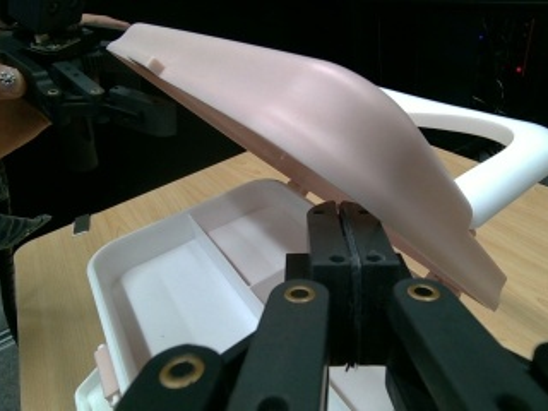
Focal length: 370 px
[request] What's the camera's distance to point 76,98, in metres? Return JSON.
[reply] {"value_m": 0.239}
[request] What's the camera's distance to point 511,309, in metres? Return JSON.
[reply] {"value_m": 0.317}
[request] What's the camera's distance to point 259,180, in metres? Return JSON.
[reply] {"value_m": 0.321}
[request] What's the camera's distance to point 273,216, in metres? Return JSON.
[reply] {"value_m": 0.314}
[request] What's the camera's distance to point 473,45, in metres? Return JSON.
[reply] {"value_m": 1.439}
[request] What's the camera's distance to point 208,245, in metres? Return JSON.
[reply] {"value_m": 0.284}
